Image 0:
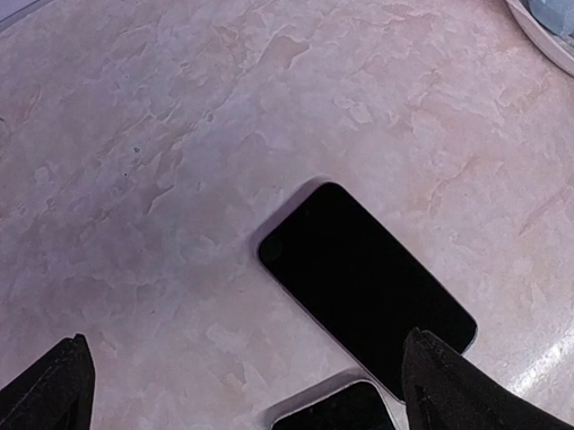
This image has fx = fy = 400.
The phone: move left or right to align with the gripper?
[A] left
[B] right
[A]
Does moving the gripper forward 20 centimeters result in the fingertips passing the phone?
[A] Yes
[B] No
[A]
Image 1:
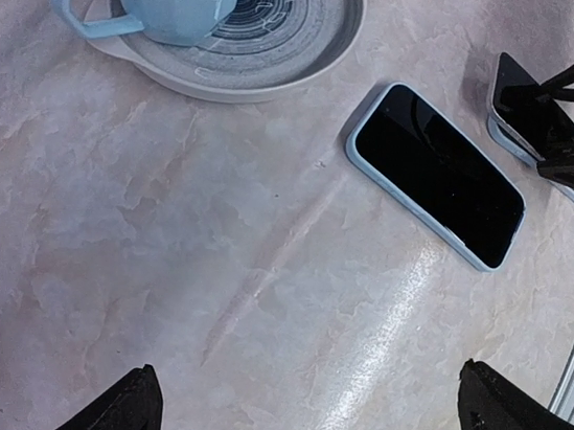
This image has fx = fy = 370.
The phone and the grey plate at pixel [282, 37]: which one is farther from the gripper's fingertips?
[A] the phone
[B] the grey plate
[B]
